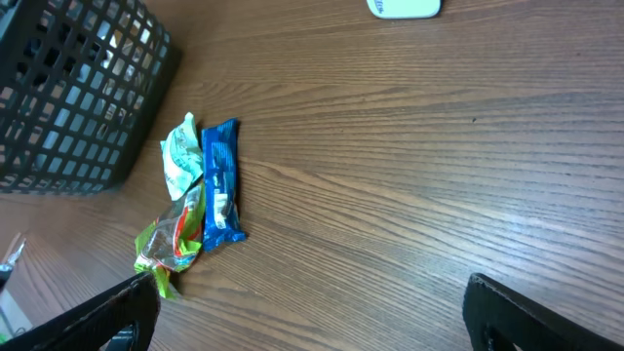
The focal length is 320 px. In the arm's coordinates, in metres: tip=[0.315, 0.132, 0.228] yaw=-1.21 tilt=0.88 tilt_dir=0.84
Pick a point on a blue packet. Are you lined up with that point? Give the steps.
Blue packet: pixel (221, 228)
Going straight down, the gripper lands at: (433, 283)
Error right in the image ≈ -0.243 m
Error up in the image ≈ 0.063 m
Image right, in the arm's axes = (cos(yaw), sin(yaw)) = (cos(-1.21), sin(-1.21)) = (0.353, -0.936)
Image up, in the arm's axes = (-sin(yaw), cos(yaw)) = (0.936, 0.353)
Move = error right × image right + error up × image up = -0.243 × (0.353, -0.936) + 0.063 × (0.936, 0.353) = (-0.027, 0.250) m
New position = tip + move = (0.315, 0.132) + (-0.027, 0.250) = (0.288, 0.382) m
Length of the move = √((-0.027)² + 0.250²) = 0.251 m
Lined up (within 0.02 m)? 0.251 ≥ 0.02, so no
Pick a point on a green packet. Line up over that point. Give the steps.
Green packet: pixel (168, 243)
Going straight down, the gripper lands at: (433, 283)
Error right in the image ≈ -0.319 m
Error up in the image ≈ 0.046 m
Image right, in the arm's axes = (cos(yaw), sin(yaw)) = (cos(-1.21), sin(-1.21)) = (0.353, -0.936)
Image up, in the arm's axes = (-sin(yaw), cos(yaw)) = (0.936, 0.353)
Move = error right × image right + error up × image up = -0.319 × (0.353, -0.936) + 0.046 × (0.936, 0.353) = (-0.070, 0.315) m
New position = tip + move = (0.315, 0.132) + (-0.070, 0.315) = (0.245, 0.447) m
Length of the move = √((-0.070)² + 0.315²) = 0.323 m
Lined up to begin with (within 0.02 m)? 0.323 ≥ 0.02, so no
